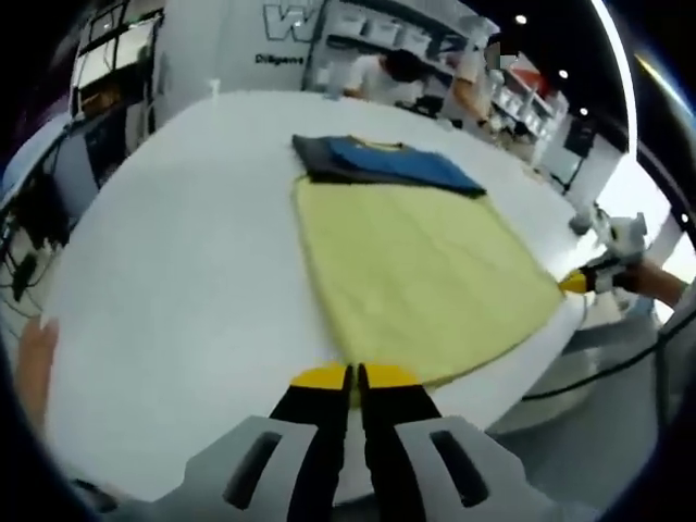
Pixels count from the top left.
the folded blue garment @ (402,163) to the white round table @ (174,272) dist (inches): 15
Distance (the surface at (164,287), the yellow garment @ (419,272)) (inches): 9
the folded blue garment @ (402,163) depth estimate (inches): 15
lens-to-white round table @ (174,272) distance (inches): 6
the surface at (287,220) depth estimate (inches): 9
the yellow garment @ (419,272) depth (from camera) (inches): 8
